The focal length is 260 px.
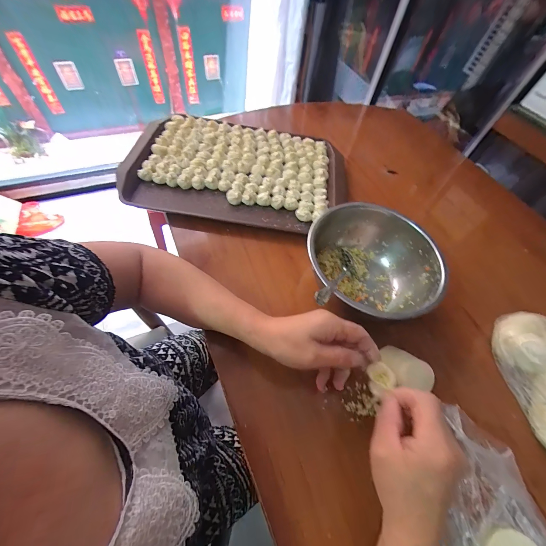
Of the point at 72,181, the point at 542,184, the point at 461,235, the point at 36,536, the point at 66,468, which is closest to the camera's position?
the point at 36,536

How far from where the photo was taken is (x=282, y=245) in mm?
457

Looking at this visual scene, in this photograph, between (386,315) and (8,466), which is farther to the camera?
(386,315)

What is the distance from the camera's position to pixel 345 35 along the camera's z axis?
1.153 m

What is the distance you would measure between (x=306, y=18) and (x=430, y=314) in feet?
4.803

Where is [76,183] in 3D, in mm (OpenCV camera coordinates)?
(-1199, -545, 1572)

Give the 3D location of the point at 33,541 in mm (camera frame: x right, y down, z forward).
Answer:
(-137, 154, 148)

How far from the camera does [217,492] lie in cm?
47.0

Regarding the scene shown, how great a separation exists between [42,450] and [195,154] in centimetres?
49.8

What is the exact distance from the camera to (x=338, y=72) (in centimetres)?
129.6

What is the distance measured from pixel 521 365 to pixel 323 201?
38.0 cm

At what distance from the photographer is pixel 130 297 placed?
0.346 metres

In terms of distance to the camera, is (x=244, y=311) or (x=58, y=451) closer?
(x=58, y=451)

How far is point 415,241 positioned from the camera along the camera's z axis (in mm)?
400

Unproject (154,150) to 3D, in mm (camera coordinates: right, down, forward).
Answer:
(-238, -247, 519)

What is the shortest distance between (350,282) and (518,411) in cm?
27.3

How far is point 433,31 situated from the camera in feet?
2.999

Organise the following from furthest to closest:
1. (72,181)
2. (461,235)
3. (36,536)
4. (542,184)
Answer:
(72,181) > (461,235) > (542,184) > (36,536)

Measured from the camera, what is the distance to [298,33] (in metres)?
1.128

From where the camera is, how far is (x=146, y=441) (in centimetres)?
25.0

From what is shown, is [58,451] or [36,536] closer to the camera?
[36,536]

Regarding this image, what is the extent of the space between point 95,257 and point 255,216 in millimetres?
261

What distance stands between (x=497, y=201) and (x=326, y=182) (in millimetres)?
558
